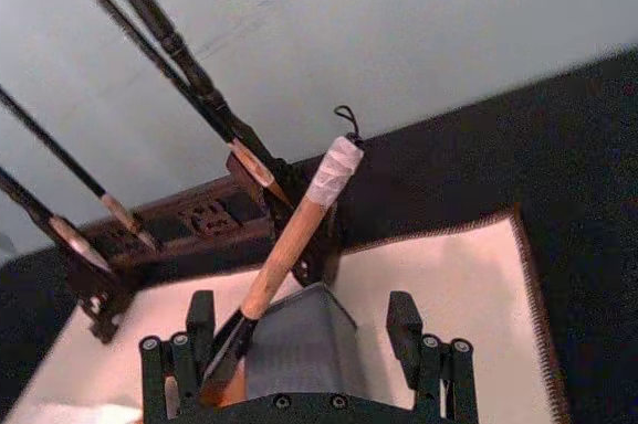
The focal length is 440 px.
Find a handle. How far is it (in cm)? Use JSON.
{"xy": [342, 160], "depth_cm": 19.1}
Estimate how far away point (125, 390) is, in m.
0.372
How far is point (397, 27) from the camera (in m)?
0.369
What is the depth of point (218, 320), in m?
0.371
